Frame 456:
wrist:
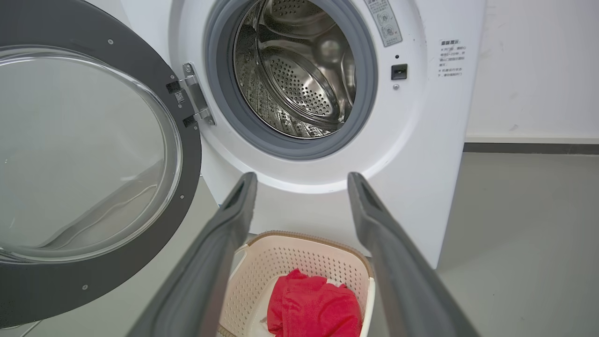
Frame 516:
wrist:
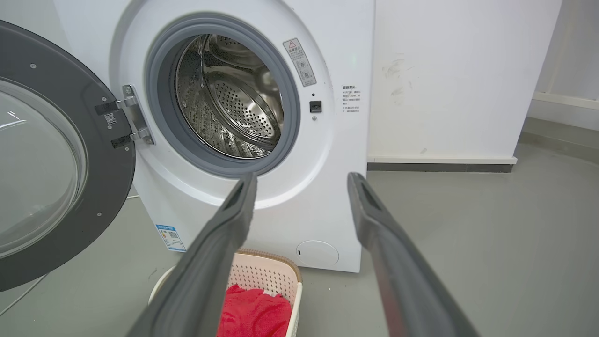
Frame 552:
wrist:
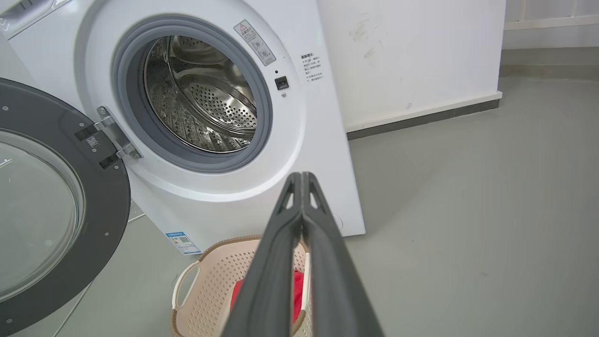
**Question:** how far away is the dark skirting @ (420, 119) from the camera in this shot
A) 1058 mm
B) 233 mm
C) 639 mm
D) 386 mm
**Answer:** A

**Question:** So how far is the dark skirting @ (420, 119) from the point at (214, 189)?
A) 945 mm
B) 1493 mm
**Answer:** A

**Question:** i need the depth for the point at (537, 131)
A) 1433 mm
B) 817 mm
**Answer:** B

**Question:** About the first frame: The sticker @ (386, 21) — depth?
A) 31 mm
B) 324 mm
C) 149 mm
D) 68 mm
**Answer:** B

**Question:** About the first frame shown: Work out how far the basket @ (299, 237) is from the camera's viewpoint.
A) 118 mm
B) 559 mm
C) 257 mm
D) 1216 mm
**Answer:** B

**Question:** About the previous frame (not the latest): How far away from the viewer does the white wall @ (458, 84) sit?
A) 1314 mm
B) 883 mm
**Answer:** B

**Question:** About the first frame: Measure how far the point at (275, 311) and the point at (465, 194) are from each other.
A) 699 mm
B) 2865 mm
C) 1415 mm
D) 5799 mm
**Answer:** A

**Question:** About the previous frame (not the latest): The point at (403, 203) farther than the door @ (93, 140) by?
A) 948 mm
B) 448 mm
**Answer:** B

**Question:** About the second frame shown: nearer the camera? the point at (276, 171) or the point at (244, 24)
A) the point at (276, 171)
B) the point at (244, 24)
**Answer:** B

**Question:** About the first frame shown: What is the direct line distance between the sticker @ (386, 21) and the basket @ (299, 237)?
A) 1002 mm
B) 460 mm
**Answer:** B

